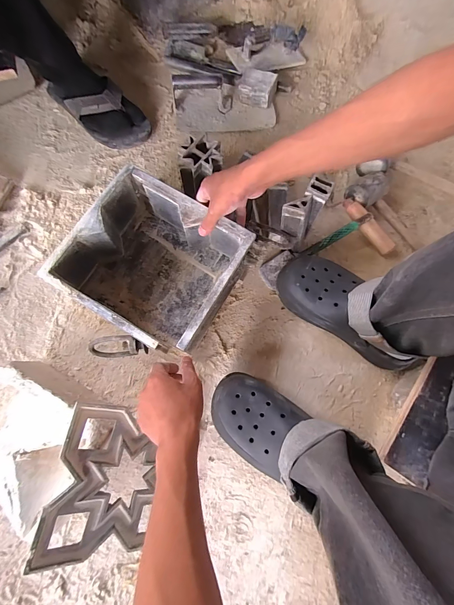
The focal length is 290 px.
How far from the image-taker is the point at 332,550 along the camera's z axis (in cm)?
22.2

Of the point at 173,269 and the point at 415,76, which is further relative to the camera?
the point at 173,269

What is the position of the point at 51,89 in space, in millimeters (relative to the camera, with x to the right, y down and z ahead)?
(-392, -474, 647)

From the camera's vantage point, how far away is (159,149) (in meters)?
0.64

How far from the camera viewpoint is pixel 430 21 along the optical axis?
0.80 meters

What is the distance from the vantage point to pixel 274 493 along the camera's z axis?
0.48 metres

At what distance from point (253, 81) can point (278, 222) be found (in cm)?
34.0

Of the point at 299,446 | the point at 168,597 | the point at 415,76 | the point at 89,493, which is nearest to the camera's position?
the point at 168,597

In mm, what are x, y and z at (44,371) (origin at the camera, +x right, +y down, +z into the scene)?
(-309, 116, 492)

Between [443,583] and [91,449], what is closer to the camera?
[443,583]

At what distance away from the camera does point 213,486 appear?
1.596ft

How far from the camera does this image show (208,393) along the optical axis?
1.735 ft

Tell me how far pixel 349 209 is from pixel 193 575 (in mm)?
608

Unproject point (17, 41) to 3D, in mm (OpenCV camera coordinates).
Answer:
(-340, -423, 472)

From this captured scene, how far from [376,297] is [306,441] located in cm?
21.1

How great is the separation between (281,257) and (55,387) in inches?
17.73

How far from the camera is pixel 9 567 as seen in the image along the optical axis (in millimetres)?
470

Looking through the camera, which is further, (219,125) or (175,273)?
(219,125)

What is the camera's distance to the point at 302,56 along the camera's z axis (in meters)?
0.71

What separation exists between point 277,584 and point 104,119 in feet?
2.97

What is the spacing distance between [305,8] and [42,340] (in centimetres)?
100.6

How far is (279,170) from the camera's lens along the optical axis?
0.37 m

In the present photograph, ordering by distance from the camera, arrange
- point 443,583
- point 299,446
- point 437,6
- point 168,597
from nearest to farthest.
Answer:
point 443,583, point 168,597, point 299,446, point 437,6
